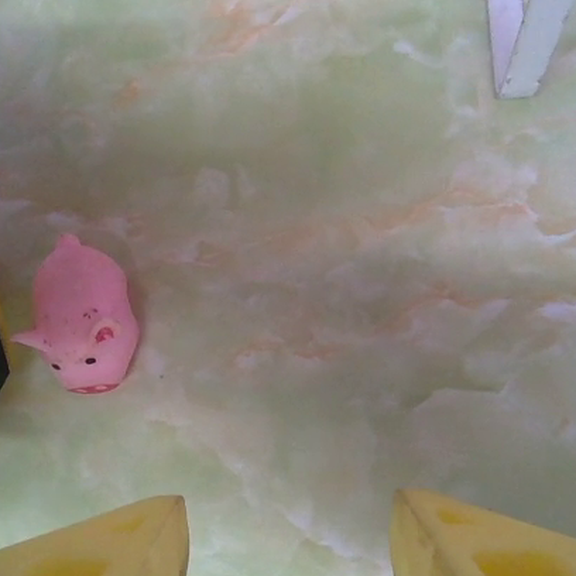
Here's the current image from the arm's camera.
[request] Give the depth of the white shelf leg at pixel (524, 37) relative to the camera. Reply in plain English.
[reply] 15.9 centimetres.
[request] Can you estimate how wide the small pink plastic pig at pixel (85, 333) actually is? Reply in plain English.
[reply] Approximately 3.4 centimetres.
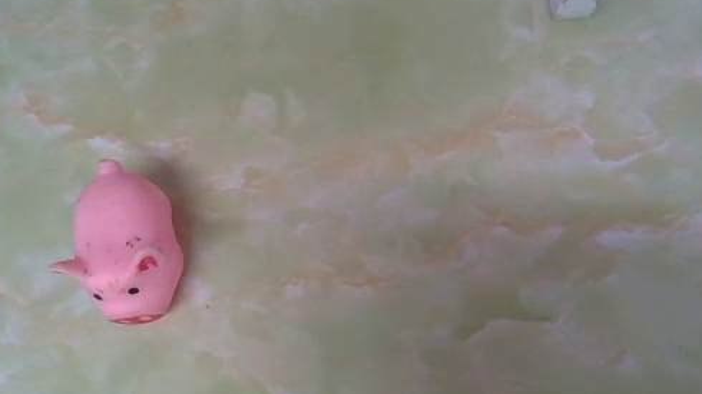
[request] Give the depth of the small pink plastic pig at pixel (126, 262) relative to the camera. Reply in plain English.
[reply] 16.3 centimetres.
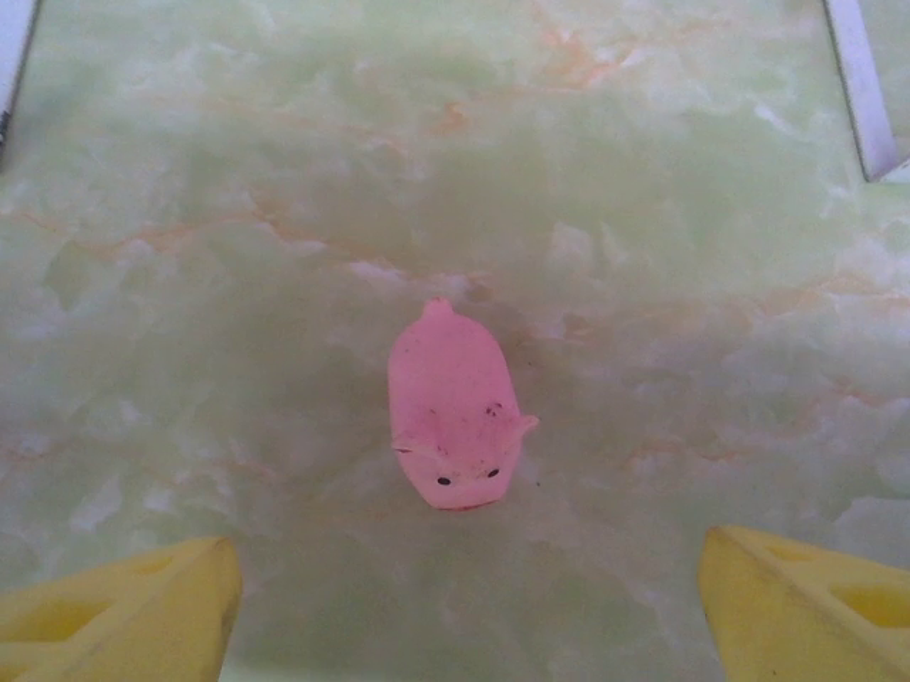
[request] Give the depth of the pink pig at pixel (459, 425) relative to the camera. Reply in plain English.
[reply] 12.3 centimetres.
